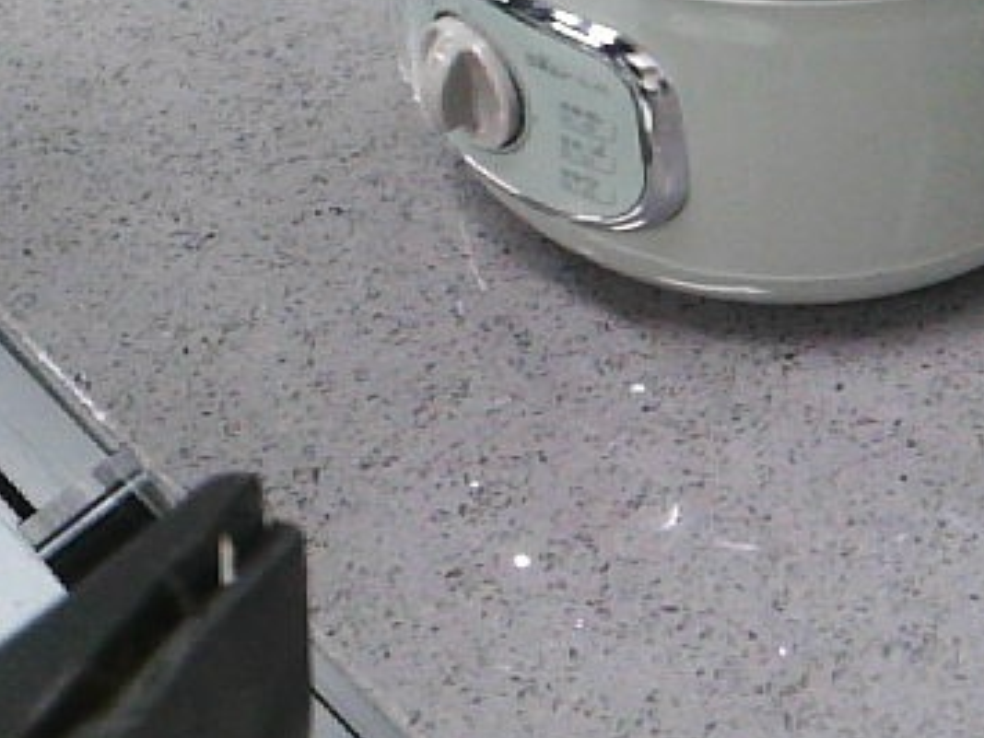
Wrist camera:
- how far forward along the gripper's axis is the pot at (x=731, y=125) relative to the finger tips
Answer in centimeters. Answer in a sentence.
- The approach depth from the fingertips to the pot at (x=731, y=125) is about 23.0 centimeters.
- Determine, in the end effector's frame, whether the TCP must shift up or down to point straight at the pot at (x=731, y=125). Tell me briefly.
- It's down.
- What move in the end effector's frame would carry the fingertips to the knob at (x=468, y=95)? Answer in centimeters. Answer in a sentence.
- Move the gripper 5.5 centimeters to the left, 3.6 centimeters down and 26.1 centimeters forward.
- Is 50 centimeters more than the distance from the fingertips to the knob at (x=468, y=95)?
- yes
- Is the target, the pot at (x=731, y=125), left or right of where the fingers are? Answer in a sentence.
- The side of the gripper that the pot at (x=731, y=125) is on is the right.
